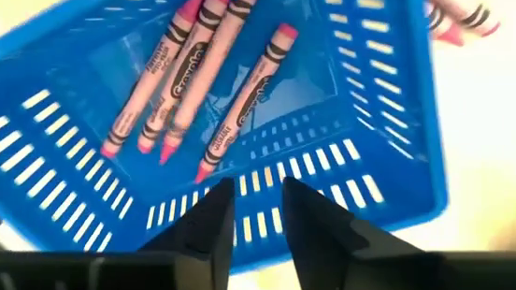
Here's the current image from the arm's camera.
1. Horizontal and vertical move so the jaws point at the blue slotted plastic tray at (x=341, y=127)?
1.6 inches to the right, then 0.3 inches up
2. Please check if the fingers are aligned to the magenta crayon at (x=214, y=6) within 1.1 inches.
no
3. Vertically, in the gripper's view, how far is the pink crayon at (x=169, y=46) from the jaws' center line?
1.8 inches up
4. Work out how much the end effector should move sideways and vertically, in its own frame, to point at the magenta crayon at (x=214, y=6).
0.7 inches to the left, then 2.4 inches up
